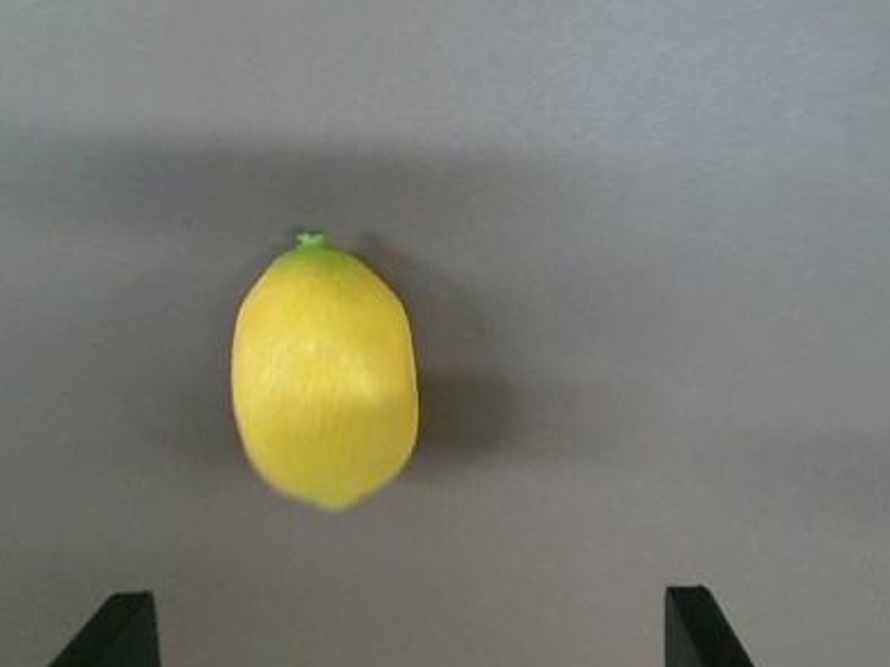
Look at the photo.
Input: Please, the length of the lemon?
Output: 9.3 centimeters
